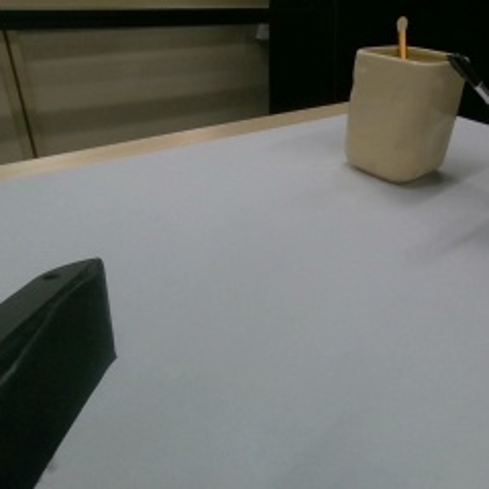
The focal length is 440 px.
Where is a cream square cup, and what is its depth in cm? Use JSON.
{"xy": [408, 90], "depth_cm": 37.1}
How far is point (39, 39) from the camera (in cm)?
129.3
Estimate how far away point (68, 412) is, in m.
0.074
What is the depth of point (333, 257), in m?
0.309
